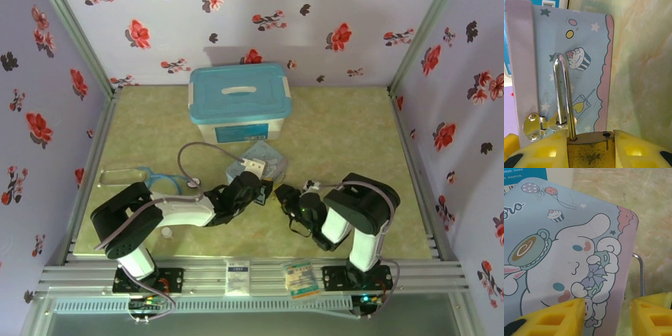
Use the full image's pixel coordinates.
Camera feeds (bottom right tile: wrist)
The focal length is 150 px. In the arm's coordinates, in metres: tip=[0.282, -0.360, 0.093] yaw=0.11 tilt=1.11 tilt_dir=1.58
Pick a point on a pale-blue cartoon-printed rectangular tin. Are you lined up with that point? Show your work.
Pale-blue cartoon-printed rectangular tin: pixel (542, 255)
Where the gripper would land if it went straight down: (604, 299)
Offset right in the image: about -0.050 m
Offset up in the image: about 0.032 m
Image right, in the arm's axes = (cos(yaw), sin(yaw)) = (cos(0.11), sin(0.11)) = (0.994, 0.110)
Image up, in the arm's axes = (-sin(yaw), cos(yaw)) = (-0.110, 0.994)
Move = offset right * image right + offset up * image up = -0.050 * (0.994, 0.110) + 0.032 * (-0.110, 0.994) = (-0.053, 0.026) m
Target = tip + move = (0.282, -0.360) + (-0.053, 0.026) = (0.229, -0.334) m
Distance to move = sqrt((-0.053)^2 + 0.026^2) = 0.059 m
Lined up (within 0.02 m)? 0.059 >= 0.02, so no
